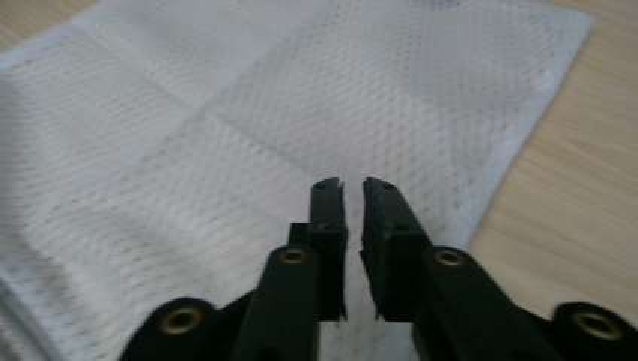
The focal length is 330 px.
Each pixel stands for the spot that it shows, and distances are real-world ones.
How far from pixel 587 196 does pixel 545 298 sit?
0.06 m

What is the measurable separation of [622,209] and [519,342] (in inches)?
5.53

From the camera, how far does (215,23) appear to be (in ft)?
0.72

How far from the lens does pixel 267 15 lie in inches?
8.77

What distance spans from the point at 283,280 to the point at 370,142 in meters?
0.12

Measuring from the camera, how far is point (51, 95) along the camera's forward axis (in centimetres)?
19.0

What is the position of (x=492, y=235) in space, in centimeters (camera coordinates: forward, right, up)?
(13.9, 7.4, -2.4)

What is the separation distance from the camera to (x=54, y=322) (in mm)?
124

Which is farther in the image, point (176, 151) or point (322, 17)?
point (322, 17)

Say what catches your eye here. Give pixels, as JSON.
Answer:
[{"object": "mesh", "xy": [224, 151]}]

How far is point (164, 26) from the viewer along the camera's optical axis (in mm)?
221

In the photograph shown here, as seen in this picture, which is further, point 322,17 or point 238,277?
point 322,17

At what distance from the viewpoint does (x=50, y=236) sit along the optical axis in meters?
0.14

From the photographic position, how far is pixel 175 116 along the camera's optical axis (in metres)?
0.18

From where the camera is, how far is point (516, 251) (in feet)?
0.44

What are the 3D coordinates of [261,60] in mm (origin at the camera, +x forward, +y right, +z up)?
(199, -35, 73)

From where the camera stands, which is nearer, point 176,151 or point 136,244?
point 136,244

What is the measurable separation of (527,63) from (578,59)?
0.03 metres
